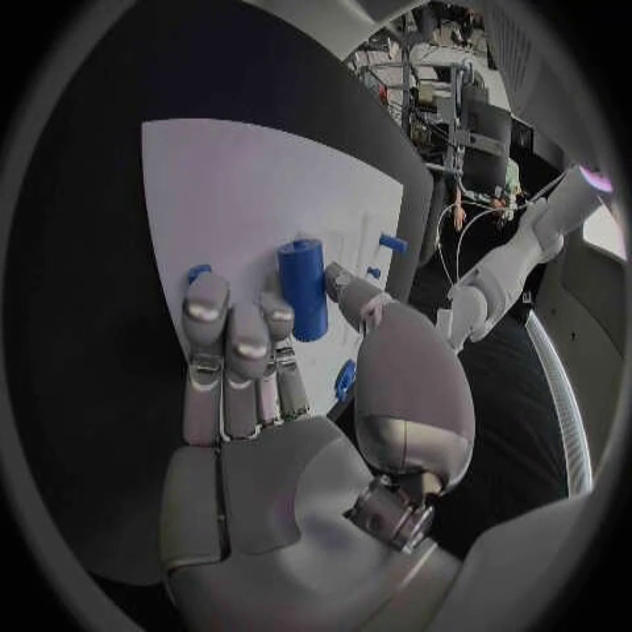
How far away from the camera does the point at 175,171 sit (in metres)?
0.066

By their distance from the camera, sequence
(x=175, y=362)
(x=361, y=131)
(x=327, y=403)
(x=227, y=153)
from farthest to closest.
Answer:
(x=327, y=403)
(x=361, y=131)
(x=175, y=362)
(x=227, y=153)

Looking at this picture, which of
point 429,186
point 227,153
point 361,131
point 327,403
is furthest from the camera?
point 429,186

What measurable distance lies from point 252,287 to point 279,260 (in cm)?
2.8

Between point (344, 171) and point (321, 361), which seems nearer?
point (344, 171)

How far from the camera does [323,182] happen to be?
146mm

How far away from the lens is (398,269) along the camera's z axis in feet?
1.403

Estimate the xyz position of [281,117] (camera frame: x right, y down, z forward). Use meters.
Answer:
(-0.022, -0.115, 0.096)

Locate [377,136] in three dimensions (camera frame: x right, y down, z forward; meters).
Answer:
(0.088, -0.192, 0.181)

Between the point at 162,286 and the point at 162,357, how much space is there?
42 millimetres

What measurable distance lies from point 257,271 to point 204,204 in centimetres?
5.6

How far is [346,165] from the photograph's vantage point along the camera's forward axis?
159 millimetres

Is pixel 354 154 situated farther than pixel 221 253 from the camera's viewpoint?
Yes

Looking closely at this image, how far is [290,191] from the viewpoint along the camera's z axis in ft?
0.413

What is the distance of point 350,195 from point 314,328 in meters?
0.131

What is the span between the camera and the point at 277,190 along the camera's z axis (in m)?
0.117

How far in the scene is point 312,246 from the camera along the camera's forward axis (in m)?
0.119

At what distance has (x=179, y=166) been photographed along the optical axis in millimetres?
66

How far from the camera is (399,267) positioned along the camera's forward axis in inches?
17.21

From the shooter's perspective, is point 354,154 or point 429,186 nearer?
point 354,154

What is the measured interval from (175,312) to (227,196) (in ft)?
0.218

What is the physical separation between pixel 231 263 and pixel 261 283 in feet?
0.099

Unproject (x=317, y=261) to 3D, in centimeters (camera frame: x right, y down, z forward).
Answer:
(0.5, -3.1, 12.3)
